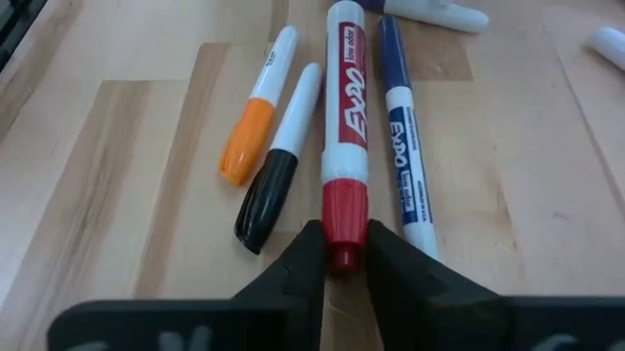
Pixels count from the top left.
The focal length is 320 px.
> If a robot used the orange-capped marker at pixel column 248, row 136's position as its estimate of where the blue marker at pixel column 420, row 234 is, which way would that estimate be off in the image, right or left?
(A) left
(B) right
A
> As a shutter curtain closes across the frame starting from the left, which is hidden last, the orange-capped marker at pixel column 248, row 136 or the red-capped marker at pixel column 344, row 159?
(A) the orange-capped marker
(B) the red-capped marker
B
> If someone accidentally deleted half the image and the blue marker at pixel column 420, row 234 survived, which half went, left or right?
(A) right
(B) left
B
